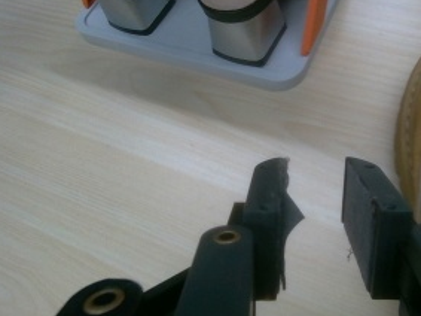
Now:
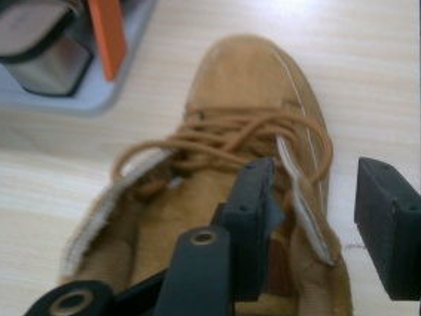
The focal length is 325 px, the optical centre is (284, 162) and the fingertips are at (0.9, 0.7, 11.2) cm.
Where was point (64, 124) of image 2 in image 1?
[248, 94]
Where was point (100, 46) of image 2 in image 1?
[307, 16]
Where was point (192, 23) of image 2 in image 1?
[390, 4]
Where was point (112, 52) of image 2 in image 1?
[315, 24]
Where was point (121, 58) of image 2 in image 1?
[317, 33]
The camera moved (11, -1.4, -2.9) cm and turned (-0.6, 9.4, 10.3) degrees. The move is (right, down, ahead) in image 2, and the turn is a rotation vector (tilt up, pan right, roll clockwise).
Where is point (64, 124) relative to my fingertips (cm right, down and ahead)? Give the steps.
Match in image 1: (248, 94)
Lens distortion: small
Without the rotation = (248, 94) rotated by (0.6, -9.4, -10.3) degrees = (180, 101)
Parallax in x = 180 - 64 = 116 px
Pixels from centre = 180 - 284 = -104 px
Depth = (focal length · move right - pixels from centre · move ahead) / parallax = (325 · 11 - (-104) · (-2.9)) / 116 = (3575 - 301.6) / 116 = 3273.4 / 116 = 28.2 cm
Right of the camera ≈ -19.3 cm
Down from the camera ≈ -3.3 cm
From the fingertips = (right, down, depth) - fingertips = (-19.3, -3.3, 28.2) - (0.9, 0.7, 11.2) = (-20.2, -4.0, 17.0) cm
Between the fingers? no
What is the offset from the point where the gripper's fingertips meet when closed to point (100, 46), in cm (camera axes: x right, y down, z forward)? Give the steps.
Match in image 1: (307, 16)
Lens distortion: small
Without the rotation = (307, 16) rotated by (0.6, -9.4, -10.3) degrees = (227, 14)
Parallax in x = 227 - 100 = 127 px
Pixels from centre = 227 - 284 = -57 px
Depth = (focal length · move right - pixels from centre · move ahead) / parallax = (325 · 11 - (-57) · (-2.9)) / 127 = (3575 - 165.3) / 127 = 3409.7 / 127 = 26.8 cm
Right of the camera ≈ -15.3 cm
Down from the camera ≈ -9.7 cm
From the fingertips = (right, down, depth) - fingertips = (-15.3, -9.7, 26.8) - (0.9, 0.7, 11.2) = (-16.2, -10.4, 15.6) cm
Between the fingers? no
